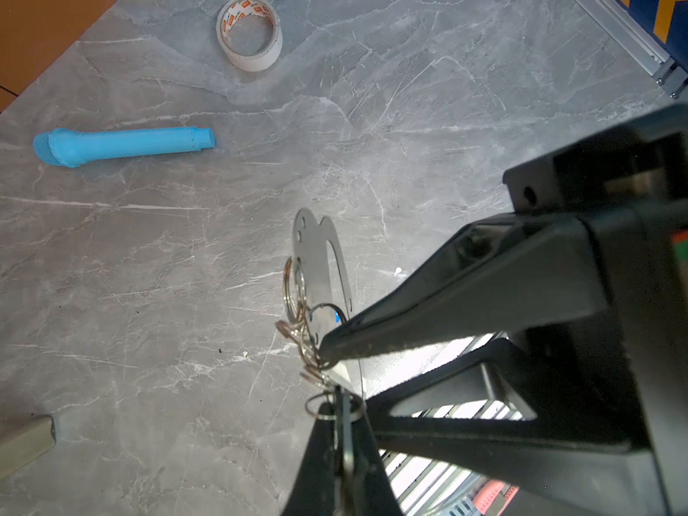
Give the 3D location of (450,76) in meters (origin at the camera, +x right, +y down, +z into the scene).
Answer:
(0.162, -0.258, 0.435)

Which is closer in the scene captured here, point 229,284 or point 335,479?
point 335,479

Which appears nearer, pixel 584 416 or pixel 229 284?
pixel 584 416

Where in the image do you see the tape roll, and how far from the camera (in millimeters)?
[247, 35], 435 millimeters

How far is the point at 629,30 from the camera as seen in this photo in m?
0.451

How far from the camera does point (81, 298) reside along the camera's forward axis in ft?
1.386

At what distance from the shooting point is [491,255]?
2.96 inches

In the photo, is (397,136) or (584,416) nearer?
(584,416)

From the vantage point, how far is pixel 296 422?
0.417 m

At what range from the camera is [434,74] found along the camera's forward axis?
17.14 inches

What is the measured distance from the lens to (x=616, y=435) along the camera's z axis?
7.2 centimetres

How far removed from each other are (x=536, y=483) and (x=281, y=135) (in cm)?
44.5

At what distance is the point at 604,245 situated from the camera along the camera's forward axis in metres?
0.063

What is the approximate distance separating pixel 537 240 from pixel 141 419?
53.2cm

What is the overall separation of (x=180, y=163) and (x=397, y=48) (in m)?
0.366

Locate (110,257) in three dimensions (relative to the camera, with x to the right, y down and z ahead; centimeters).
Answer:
(-34.4, -0.1, 42.4)

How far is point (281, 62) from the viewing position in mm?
436

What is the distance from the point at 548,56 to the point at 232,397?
66.6cm
